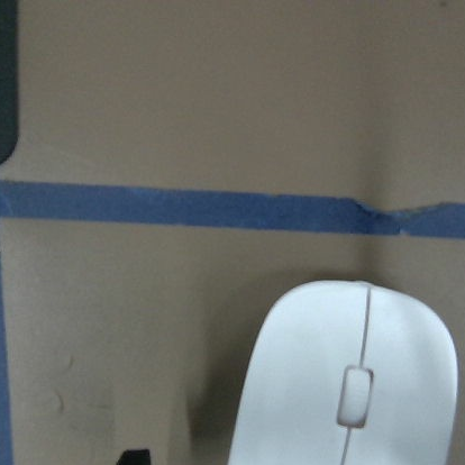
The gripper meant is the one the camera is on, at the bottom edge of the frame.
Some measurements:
To line the tool tip up with the white mouse, do you move up or down in the image?
Options: up | down
Answer: up
Report the depth value at the white mouse.
Options: 13cm | 21cm
Answer: 13cm
